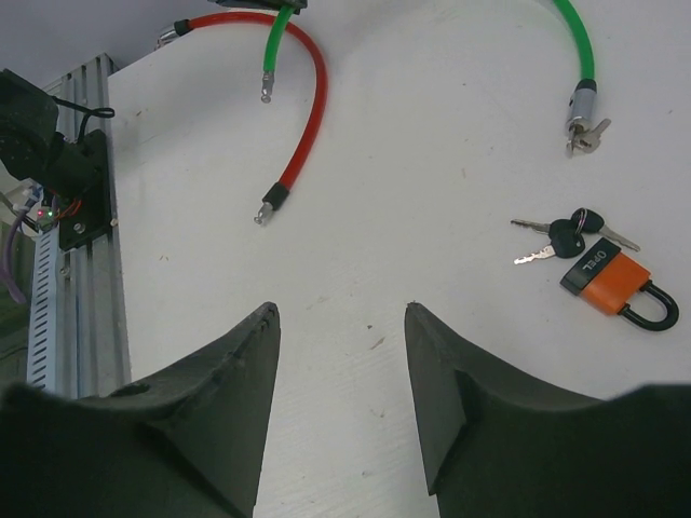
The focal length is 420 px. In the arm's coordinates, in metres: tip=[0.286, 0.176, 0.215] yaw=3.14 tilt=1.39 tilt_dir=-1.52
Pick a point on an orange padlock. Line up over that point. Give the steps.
Orange padlock: at (606, 277)
Where the gripper would land: (419, 406)
Error right in the image ≈ 0.144 m
Error up in the image ≈ 0.076 m
Image right, in the arm's axes = (cos(yaw), sin(yaw)) = (cos(3.14), sin(3.14)) = (-1.000, 0.002)
Image up, in the arm's axes = (-sin(yaw), cos(yaw)) = (-0.002, -1.000)
Move = error right · image right + error up · image up = 0.144 · (-1.000, 0.002) + 0.076 · (-0.002, -1.000) = (-0.144, -0.076) m
New position = tip + move = (0.286, 0.176) + (-0.144, -0.076) = (0.142, 0.100) m
Length of the move = √((-0.144)² + (-0.076)²) = 0.163 m
Lined up already (within 0.02 m)? 0.163 ≥ 0.02, so no
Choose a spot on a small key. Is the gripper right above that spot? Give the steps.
Small key: at (567, 243)
Where the gripper would land: (419, 406)
Error right in the image ≈ 0.129 m
Error up in the image ≈ 0.115 m
Image right, in the arm's axes = (cos(yaw), sin(yaw)) = (cos(3.14), sin(3.14)) = (-1.000, 0.002)
Image up, in the arm's axes = (-sin(yaw), cos(yaw)) = (-0.002, -1.000)
Move = error right · image right + error up · image up = 0.129 · (-1.000, 0.002) + 0.115 · (-0.002, -1.000) = (-0.129, -0.115) m
New position = tip + move = (0.286, 0.176) + (-0.129, -0.115) = (0.157, 0.061) m
Length of the move = √((-0.129)² + (-0.115)²) = 0.173 m
Lined up (within 0.02 m)? 0.173 ≥ 0.02, so no
